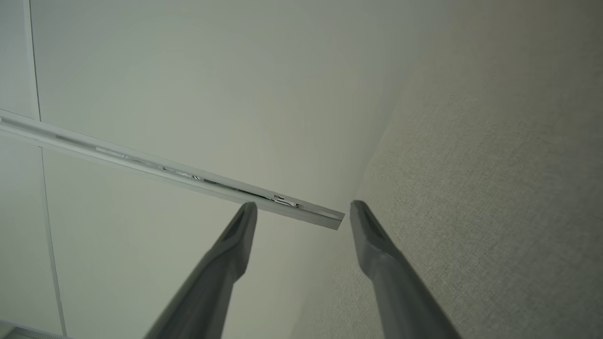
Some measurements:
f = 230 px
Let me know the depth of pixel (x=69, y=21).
57.8 cm.
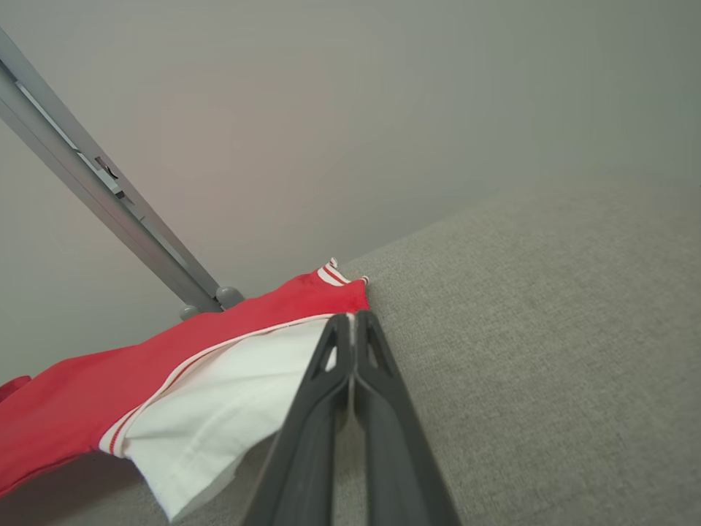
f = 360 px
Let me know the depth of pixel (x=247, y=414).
15.1 cm.
